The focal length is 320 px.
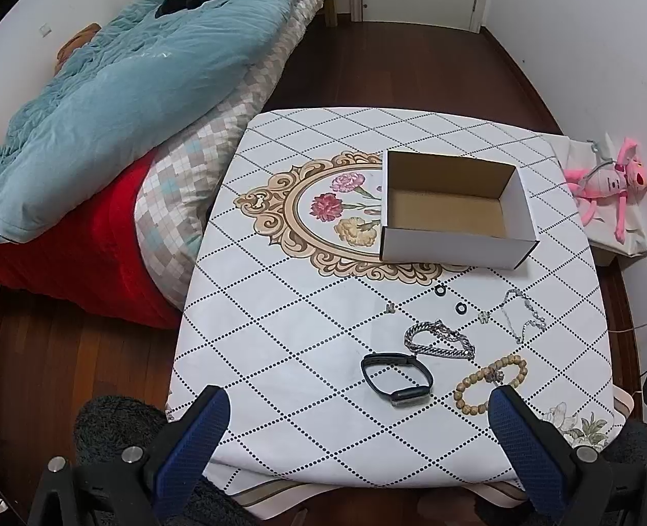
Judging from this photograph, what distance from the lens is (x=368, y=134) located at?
18.72 inches

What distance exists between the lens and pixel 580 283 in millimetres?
319

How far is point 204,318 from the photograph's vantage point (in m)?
0.357

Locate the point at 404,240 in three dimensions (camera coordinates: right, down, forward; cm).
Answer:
(8.5, -2.4, 32.3)

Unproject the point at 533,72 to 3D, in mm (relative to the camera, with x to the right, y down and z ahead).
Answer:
(1009, -1011, 1112)

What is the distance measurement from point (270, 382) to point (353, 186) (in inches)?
10.87

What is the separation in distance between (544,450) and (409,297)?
0.285 metres

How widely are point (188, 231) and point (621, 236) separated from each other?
102.6cm

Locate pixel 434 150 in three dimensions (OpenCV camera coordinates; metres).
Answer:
(0.167, -0.179, 0.447)

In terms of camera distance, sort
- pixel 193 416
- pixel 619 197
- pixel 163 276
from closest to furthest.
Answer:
pixel 193 416, pixel 163 276, pixel 619 197

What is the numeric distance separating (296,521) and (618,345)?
1.022m

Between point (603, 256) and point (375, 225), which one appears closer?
point (375, 225)

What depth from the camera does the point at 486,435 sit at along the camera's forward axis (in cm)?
25.8

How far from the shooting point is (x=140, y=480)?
0.183 ft

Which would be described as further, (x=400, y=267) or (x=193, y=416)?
(x=400, y=267)

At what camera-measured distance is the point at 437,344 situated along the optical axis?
0.313m

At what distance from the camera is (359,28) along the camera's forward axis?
1.672 m

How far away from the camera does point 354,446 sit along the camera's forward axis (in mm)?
274

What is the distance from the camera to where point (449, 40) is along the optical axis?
61.25 inches

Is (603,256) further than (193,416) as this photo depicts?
Yes

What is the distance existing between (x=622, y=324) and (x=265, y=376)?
1019 mm

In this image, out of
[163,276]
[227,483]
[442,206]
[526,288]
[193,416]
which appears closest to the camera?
[193,416]

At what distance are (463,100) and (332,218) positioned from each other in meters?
1.215
